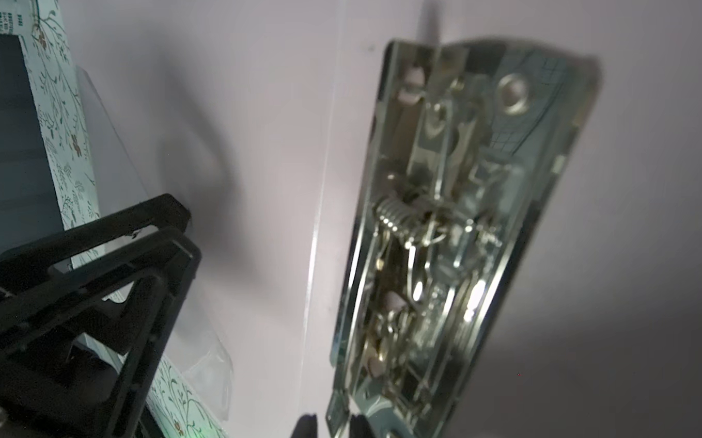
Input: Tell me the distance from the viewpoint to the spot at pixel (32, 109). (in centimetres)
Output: 37.5 centimetres.
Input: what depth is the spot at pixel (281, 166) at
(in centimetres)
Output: 10.5 centimetres.
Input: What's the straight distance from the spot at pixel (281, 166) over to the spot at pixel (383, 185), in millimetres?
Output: 41 millimetres.
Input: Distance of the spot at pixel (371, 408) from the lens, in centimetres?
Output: 9.5 centimetres.
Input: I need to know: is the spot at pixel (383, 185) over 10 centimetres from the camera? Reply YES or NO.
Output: NO.
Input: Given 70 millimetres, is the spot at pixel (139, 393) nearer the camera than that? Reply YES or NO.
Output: NO.
